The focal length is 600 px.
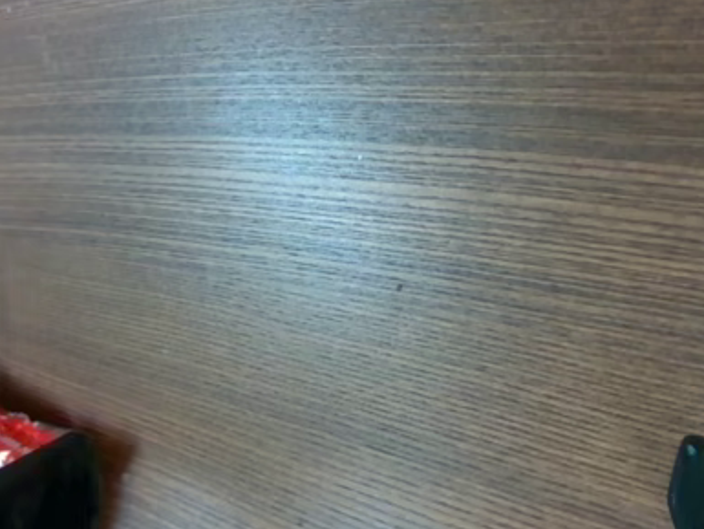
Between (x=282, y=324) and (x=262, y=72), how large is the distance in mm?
93

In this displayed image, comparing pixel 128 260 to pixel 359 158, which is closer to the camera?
pixel 359 158

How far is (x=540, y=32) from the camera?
16.7cm

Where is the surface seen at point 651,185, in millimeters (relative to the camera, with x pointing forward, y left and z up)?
(154, -81, 21)

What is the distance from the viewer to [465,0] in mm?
178

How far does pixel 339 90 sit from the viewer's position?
202 millimetres

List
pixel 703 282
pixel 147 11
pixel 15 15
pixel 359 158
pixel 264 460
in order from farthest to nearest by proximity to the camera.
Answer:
pixel 15 15 > pixel 147 11 > pixel 264 460 > pixel 359 158 > pixel 703 282

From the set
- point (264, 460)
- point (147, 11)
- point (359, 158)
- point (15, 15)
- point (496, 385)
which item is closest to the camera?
point (496, 385)

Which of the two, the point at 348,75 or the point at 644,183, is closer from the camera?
the point at 644,183

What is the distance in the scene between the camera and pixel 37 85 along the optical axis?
11.28 inches

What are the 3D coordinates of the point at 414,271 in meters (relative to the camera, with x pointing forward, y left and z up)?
(0.190, -0.020, -0.002)

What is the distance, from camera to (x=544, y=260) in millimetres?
169

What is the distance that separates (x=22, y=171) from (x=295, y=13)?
0.17 meters

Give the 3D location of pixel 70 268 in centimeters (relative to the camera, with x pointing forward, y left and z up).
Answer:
(27.6, 12.7, -0.1)

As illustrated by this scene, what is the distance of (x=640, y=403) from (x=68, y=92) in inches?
10.45

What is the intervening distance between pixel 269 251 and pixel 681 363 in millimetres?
138

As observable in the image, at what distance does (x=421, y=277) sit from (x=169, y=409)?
12.4 centimetres

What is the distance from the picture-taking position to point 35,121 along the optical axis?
0.29 meters

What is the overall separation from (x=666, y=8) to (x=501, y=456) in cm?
13.4

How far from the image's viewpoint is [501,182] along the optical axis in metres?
0.17

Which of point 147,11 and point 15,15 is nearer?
point 147,11

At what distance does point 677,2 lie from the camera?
14.9cm

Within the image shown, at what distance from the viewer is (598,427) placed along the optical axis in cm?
16.2
